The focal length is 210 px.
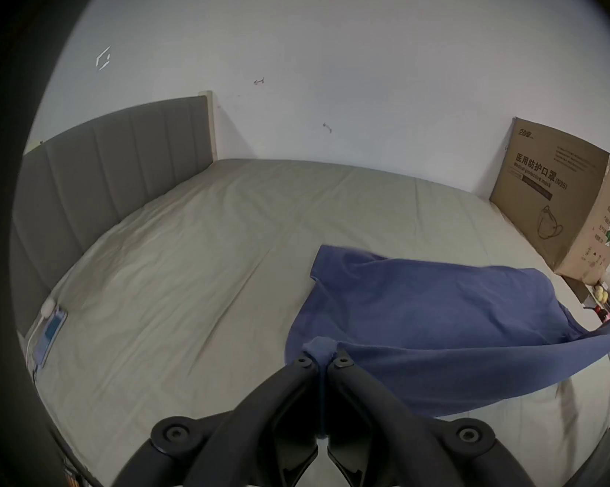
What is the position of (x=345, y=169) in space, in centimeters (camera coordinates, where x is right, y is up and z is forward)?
(17.0, 32.6, 86.8)

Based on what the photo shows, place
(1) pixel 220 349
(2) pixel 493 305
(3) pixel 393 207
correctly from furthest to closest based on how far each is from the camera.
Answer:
(3) pixel 393 207, (2) pixel 493 305, (1) pixel 220 349

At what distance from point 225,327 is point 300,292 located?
0.12 m

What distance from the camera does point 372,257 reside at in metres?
0.38

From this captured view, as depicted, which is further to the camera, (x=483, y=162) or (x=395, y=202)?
(x=483, y=162)

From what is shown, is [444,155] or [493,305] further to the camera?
[444,155]

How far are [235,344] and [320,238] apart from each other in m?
0.27

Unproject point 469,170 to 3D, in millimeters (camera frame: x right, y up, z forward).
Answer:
(818, 392, 798)

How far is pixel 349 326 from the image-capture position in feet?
0.87

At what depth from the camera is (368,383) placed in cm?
6.6

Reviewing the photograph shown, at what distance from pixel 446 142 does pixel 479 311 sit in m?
0.86

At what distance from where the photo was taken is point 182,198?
62.0 cm

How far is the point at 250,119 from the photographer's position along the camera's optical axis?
90.5cm

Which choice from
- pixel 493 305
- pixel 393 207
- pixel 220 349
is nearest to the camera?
pixel 220 349

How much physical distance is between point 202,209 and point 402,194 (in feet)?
2.12

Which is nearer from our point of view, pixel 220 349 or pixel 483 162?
pixel 220 349

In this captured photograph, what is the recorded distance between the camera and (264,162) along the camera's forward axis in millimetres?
930

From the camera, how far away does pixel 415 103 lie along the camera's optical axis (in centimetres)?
70.6

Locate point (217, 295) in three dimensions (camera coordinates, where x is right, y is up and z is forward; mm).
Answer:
(-141, -81, 310)

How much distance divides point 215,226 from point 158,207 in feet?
0.99

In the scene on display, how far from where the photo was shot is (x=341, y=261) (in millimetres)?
370

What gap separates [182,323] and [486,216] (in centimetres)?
99.2

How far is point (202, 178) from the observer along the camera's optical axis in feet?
2.56
